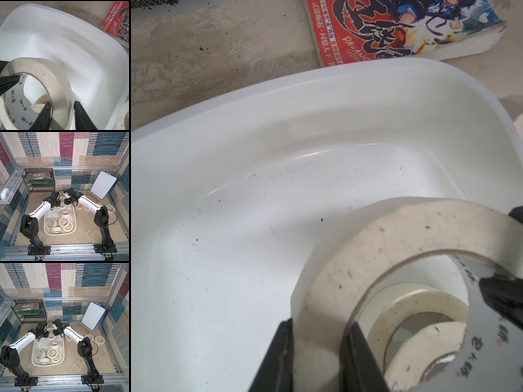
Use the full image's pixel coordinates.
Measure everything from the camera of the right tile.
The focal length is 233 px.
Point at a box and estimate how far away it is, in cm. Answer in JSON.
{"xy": [214, 107], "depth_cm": 15.7}
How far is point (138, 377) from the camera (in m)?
0.18
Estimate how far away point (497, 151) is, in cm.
17.9
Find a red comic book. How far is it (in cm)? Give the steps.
Pixel: (394, 32)
Edge pixels: (312, 33), (503, 33)
Apparent size = 503 - 312 = 191 px
Actual size: about 20.7 cm
Depth = focal length * actual size / apparent size = 233 * 20.7 / 191 = 25.3 cm
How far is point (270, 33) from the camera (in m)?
0.27
